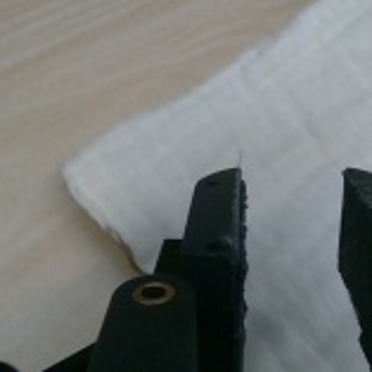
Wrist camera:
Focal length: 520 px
depth to pixel <325, 55>	19 centimeters
pixel <273, 354> depth estimate	14 centimeters
pixel <127, 332> camera depth	6 centimeters
spatial distance pixel <133, 188> to pixel <252, 271>	5 centimeters
pixel <34, 195> depth	16 centimeters
pixel <252, 271> camera depth	15 centimeters
pixel <133, 188> z distance from camera	16 centimeters
pixel <247, 133> distance to camera	17 centimeters
